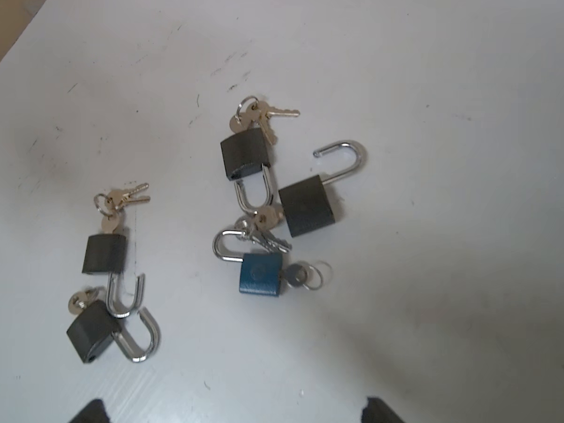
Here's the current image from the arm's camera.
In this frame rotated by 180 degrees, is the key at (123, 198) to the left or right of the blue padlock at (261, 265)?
Right.
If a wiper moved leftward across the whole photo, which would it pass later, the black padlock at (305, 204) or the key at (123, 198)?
The key.
